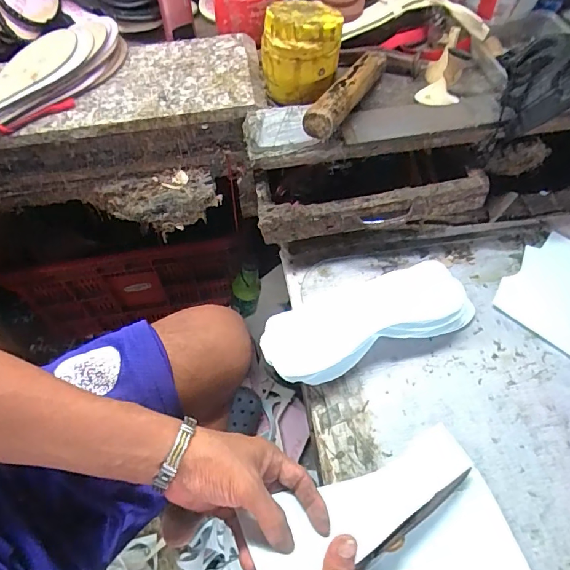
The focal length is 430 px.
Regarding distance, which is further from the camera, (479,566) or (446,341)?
(446,341)

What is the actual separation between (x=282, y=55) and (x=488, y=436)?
1.605 feet

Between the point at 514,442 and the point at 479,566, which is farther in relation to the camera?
the point at 514,442

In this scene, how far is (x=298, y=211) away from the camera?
0.541 m

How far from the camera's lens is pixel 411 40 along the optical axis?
623 mm

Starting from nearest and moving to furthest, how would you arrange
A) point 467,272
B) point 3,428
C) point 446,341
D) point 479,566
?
point 3,428
point 479,566
point 446,341
point 467,272

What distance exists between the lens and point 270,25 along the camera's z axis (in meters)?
0.489

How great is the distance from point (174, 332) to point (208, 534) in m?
0.523

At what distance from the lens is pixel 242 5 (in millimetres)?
558

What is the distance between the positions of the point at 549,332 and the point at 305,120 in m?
0.398

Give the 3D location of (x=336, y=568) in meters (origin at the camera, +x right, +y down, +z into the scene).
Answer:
(0.040, 0.224, 0.352)

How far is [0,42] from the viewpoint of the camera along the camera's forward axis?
566 mm

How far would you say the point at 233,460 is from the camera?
1.208 ft

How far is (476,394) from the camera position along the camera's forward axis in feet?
1.682

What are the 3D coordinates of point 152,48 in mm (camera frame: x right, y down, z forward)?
(-180, -322, 572)

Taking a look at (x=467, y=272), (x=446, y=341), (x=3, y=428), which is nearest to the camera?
(x=3, y=428)

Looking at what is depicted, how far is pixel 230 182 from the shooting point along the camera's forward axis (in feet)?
1.991

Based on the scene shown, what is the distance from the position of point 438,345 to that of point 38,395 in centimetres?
43.4

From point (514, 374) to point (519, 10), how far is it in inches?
18.87

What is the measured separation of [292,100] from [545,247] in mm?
405

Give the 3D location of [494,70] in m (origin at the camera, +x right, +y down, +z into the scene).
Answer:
(0.275, -0.284, 0.573)

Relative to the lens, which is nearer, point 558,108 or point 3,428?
point 3,428

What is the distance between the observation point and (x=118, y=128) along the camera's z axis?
1.692 ft
